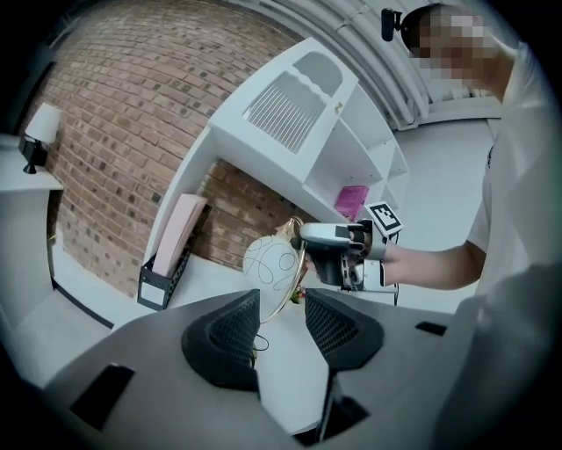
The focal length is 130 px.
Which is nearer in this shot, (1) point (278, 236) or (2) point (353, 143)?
(1) point (278, 236)

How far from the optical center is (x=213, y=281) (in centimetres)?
54.6

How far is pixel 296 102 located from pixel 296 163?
0.208m

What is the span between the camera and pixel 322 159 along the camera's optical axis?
671 mm

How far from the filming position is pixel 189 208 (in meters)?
0.257

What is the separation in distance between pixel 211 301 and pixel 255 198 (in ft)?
2.005

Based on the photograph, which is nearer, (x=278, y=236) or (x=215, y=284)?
(x=278, y=236)

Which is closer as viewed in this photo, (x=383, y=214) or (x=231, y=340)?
(x=231, y=340)

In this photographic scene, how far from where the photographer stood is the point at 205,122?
1.583 feet

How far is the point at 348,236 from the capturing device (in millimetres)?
188

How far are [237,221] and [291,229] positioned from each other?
1.329 feet

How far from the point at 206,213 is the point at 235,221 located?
169 mm

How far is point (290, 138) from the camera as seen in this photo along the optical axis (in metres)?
0.339

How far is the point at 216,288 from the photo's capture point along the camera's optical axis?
1.694 feet

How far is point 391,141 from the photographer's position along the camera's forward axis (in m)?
0.580

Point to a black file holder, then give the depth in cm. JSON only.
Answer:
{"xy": [166, 264], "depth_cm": 25.1}

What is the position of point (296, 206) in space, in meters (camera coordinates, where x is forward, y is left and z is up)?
(0.750, -0.086, 0.101)

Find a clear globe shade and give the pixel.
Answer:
(270, 262)

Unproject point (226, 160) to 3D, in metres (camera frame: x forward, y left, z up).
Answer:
(0.498, 0.226, 0.264)
